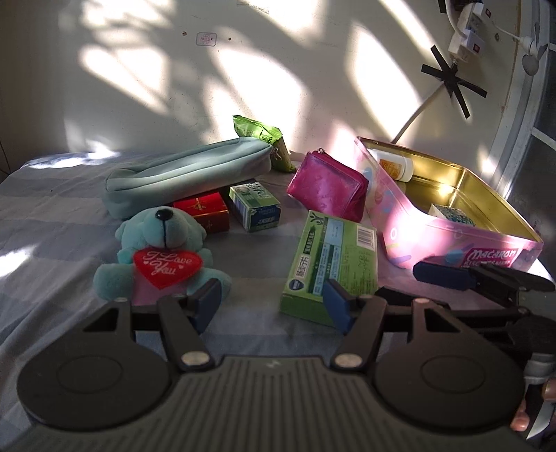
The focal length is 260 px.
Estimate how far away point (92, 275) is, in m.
0.199
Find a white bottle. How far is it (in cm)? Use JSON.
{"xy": [398, 167], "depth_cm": 46.3}
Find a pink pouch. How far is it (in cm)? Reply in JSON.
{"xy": [323, 184], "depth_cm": 32.0}
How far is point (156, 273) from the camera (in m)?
0.158
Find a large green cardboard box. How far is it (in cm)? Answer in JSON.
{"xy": [334, 248], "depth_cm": 23.9}
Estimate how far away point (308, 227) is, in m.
0.262
